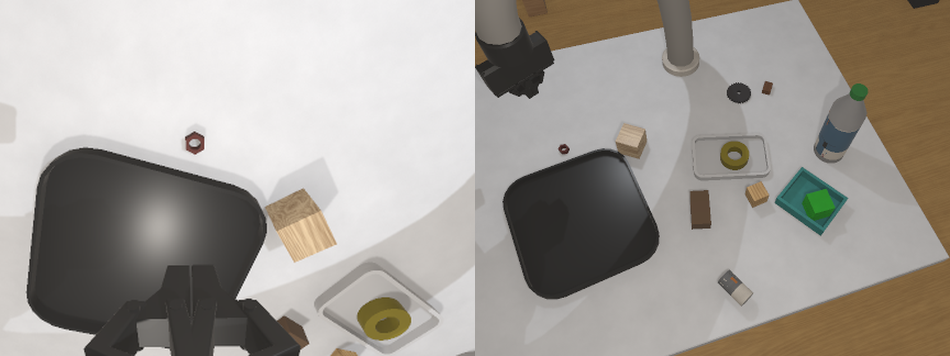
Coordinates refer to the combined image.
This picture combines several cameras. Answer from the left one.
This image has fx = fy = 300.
**Tell me which of the nut at x=194, y=148 and the spot at pixel x=450, y=130 is more distant from the lens.**
spot at pixel x=450, y=130

**What's the distance between the block at x=300, y=225 and the tray at x=130, y=235? (Unit: centimeters) Digits only.**
19.3

**In the actual world, the nut at x=194, y=148 is how far from the spot at pixel x=357, y=146? (Unit: centimeters) Digits only.**
17.3

**From the camera's point of view, which is nearer: the spot at pixel x=61, y=212 or the spot at pixel x=463, y=290?**
spot at pixel x=61, y=212

**How far does the block at x=300, y=225 lie from the point of view of this shot? (Unit: centimeters) Digits only.**
31.8

**Can you tell if the tray at x=130, y=235 is closer to the camera than the spot at pixel x=384, y=32? Yes or no?**
no

